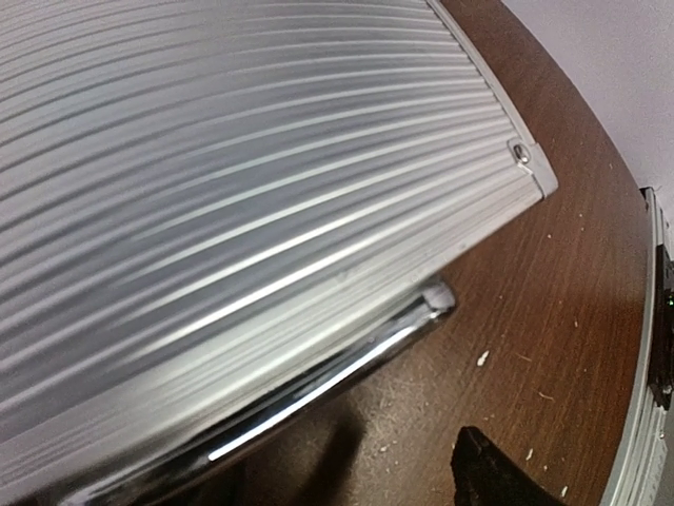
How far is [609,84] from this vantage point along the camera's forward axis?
12.10 inches

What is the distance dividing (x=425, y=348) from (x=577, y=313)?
0.131 metres

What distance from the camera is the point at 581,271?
0.682ft

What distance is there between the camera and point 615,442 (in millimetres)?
192

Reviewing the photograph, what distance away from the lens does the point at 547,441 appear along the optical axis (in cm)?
15.5

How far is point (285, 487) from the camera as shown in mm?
98

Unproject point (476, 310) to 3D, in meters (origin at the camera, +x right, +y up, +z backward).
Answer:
(0.059, -0.021, -0.152)

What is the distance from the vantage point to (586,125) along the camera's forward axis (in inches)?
11.63

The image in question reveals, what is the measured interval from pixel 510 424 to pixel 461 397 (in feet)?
0.122

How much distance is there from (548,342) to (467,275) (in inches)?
2.80

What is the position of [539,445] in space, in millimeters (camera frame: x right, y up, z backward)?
(103, -96, -152)

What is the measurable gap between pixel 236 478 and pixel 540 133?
281 millimetres

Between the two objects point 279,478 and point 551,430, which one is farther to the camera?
point 551,430

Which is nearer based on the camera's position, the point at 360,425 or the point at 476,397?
the point at 360,425

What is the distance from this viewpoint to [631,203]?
309 millimetres

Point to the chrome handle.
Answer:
[315, 391]

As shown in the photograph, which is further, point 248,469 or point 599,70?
point 599,70

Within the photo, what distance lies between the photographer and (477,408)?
13.9 centimetres
